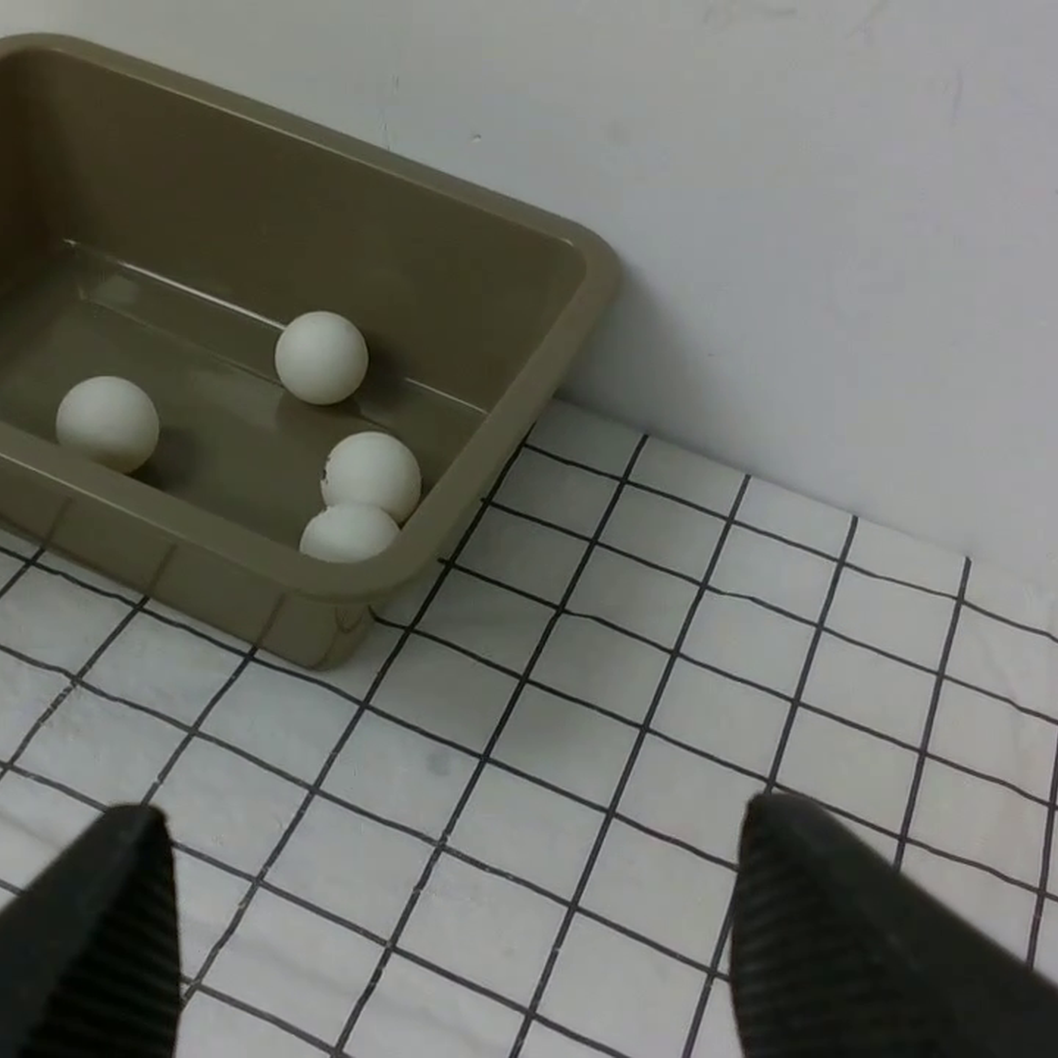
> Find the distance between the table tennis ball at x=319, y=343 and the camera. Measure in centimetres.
Approx. 56.7cm
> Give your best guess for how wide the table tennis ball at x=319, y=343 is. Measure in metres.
Approx. 0.040m
